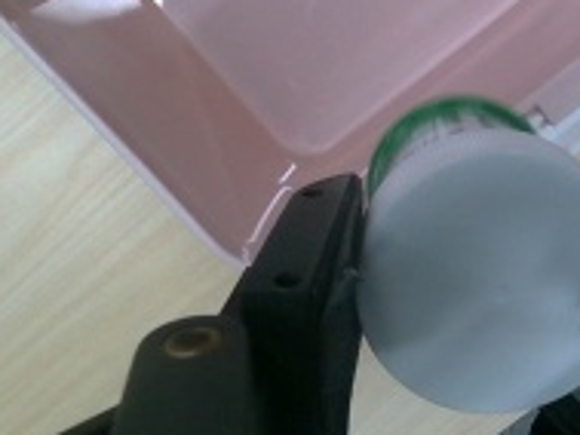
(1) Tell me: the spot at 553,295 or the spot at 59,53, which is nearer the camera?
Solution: the spot at 553,295
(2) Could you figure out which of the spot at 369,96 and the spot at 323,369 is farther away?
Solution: the spot at 369,96
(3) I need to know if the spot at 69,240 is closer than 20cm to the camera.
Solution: no
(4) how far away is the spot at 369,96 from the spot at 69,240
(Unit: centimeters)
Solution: 15.1cm
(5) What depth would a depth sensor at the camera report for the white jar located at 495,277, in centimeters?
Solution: 8.8cm
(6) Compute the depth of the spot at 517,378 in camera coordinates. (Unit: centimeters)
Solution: 9.2cm
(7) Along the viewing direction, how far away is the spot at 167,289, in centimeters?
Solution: 33.3cm
